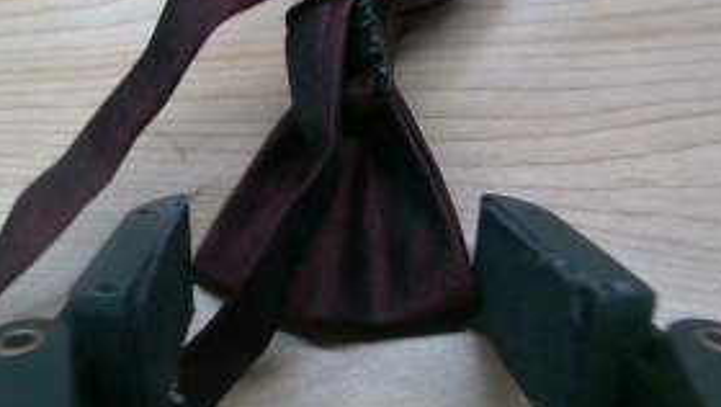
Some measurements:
Please identify which of the surface at (x=629, y=137) and the surface at (x=580, y=284) is nearest the camera.
the surface at (x=580, y=284)

Is the strap seen at (x=65, y=171) more in the foreground than the surface at (x=173, y=307)? Return a boolean.
false

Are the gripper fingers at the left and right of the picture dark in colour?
Yes, they are dark.

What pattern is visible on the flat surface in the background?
Light wood grain

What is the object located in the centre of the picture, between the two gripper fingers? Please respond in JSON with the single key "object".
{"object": "dark maroon piece of shiny fabric, gathered at the top and resembling a bow tie"}

Which sits closer to the camera, the surface at (x=63, y=377) or the surface at (x=83, y=52), in this frame?
the surface at (x=63, y=377)

